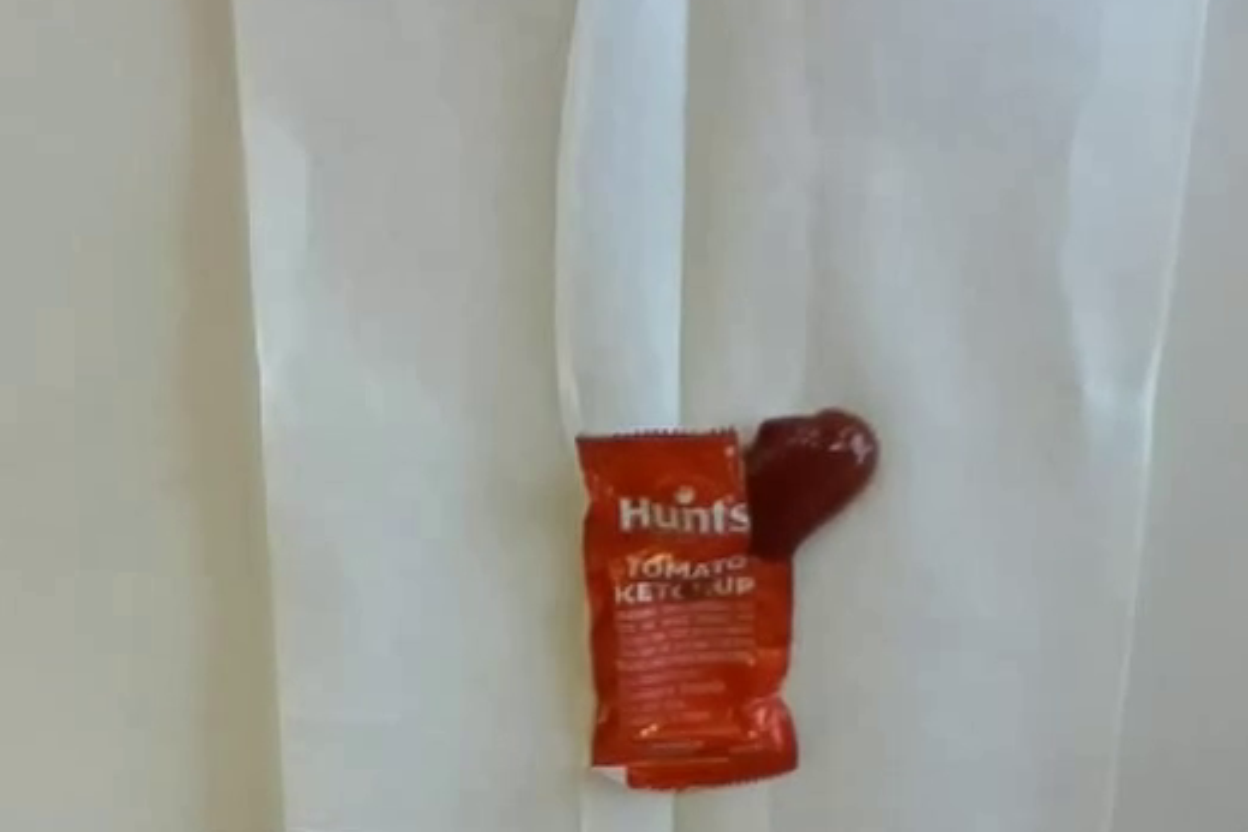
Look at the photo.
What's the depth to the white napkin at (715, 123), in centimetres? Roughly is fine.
approximately 29 cm
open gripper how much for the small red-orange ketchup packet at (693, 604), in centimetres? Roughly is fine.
approximately 4 cm
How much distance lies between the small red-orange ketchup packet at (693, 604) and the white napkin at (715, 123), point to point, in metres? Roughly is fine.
approximately 0.08 m
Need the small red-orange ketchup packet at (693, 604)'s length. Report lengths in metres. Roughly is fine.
approximately 0.07 m
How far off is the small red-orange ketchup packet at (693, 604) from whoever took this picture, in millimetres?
approximately 318 mm
